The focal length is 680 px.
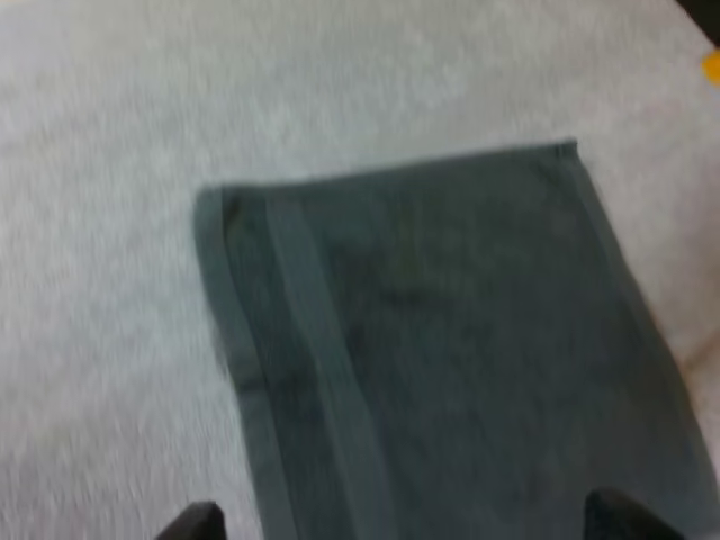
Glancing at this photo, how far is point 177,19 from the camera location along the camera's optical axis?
43.0 cm

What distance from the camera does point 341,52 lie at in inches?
17.92

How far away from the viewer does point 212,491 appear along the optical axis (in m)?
0.318

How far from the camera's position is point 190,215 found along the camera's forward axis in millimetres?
375

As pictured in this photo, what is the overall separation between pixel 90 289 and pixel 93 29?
17.0 cm

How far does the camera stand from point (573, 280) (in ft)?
1.365

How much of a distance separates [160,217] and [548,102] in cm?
27.9

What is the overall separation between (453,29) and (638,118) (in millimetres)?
149

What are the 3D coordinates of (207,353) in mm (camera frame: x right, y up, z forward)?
(-84, -36, 344)

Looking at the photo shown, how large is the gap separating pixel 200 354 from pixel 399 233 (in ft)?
0.439

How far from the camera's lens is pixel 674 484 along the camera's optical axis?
0.384 metres

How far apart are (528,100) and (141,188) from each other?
10.55 inches

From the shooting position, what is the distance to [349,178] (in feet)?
1.343

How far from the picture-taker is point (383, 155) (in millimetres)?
427

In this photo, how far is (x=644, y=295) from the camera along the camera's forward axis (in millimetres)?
433

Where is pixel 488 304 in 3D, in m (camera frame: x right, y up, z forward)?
(0.065, -0.013, 0.396)

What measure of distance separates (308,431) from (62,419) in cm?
11.3

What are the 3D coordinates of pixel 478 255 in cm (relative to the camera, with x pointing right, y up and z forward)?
(6.1, 1.6, 40.9)
